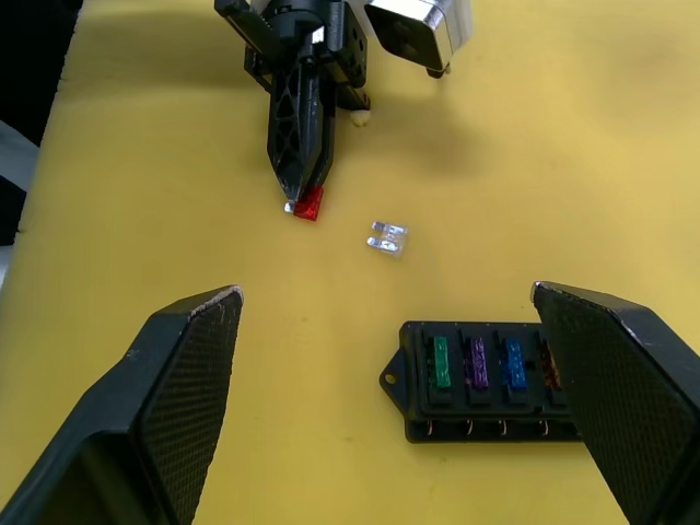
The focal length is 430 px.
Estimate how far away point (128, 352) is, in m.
0.07
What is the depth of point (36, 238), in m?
0.21
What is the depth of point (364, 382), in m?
0.19
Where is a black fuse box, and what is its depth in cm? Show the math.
Position in the image: (465, 382)
Endpoints: (479, 323), (480, 441)
Size in the image = √((480 - 479)² + (441 - 323)²) = 118 px
Actual size ≈ 4.6 cm
Depth = focal length · actual size / size in the image = 430 · 4.6 / 118 = 16.8 cm
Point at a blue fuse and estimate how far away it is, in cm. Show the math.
Position in the image: (516, 371)
Endpoints: (511, 338), (518, 390)
Size in the image = √((518 - 511)² + (390 - 338)²) = 52 px
Actual size ≈ 2.0 cm
Depth = focal length · actual size / size in the image = 430 · 2.0 / 52 = 16.5 cm
